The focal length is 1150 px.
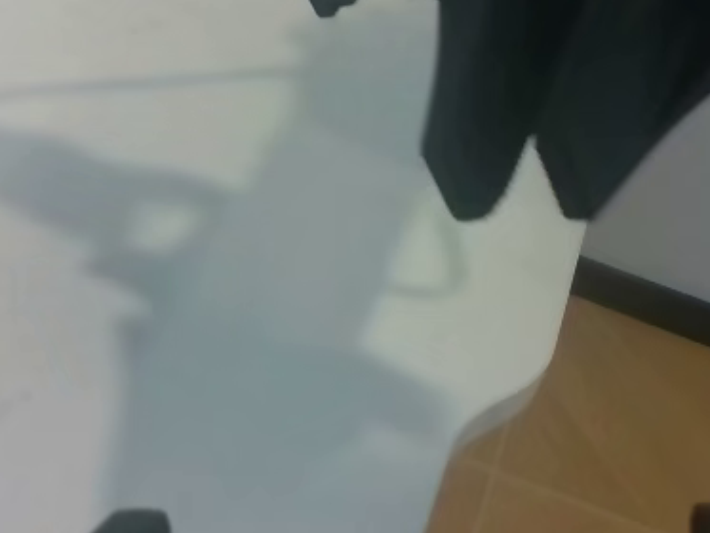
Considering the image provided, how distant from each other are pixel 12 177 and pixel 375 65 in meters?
0.159

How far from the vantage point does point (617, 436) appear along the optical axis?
1.294 metres

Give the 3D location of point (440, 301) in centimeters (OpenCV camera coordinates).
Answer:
(3.0, 1.2, 40.0)

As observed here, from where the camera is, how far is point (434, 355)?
38.3 cm

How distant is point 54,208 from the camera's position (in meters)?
0.396

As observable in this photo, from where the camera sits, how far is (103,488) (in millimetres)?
329

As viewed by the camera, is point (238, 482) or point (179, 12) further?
point (179, 12)

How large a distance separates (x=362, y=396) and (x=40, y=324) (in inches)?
4.01

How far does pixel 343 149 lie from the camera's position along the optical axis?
444 millimetres

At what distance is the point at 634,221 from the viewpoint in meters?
1.241

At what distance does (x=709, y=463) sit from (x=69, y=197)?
3.441 feet

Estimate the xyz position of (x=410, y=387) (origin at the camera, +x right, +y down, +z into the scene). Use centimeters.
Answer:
(1.8, 3.9, 37.2)

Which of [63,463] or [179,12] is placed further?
[179,12]

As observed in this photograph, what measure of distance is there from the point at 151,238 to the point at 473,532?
85.2 cm

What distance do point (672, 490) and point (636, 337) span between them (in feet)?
0.688

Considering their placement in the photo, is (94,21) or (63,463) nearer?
(63,463)

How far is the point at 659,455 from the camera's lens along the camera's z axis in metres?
1.289

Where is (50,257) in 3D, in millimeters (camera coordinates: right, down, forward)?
(-99, -3, 381)

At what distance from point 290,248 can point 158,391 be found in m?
0.076

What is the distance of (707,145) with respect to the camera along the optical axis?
113.1cm

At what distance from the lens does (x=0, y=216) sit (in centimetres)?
39.0
